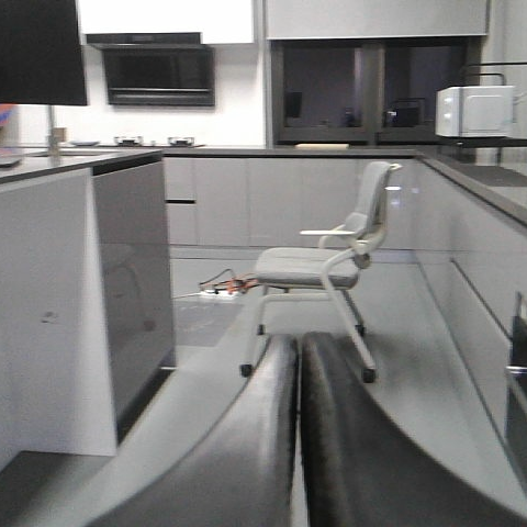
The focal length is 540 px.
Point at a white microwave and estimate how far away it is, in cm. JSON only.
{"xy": [468, 110], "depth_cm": 266.8}
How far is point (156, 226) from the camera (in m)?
2.065
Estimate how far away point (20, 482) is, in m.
1.585
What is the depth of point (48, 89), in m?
1.494
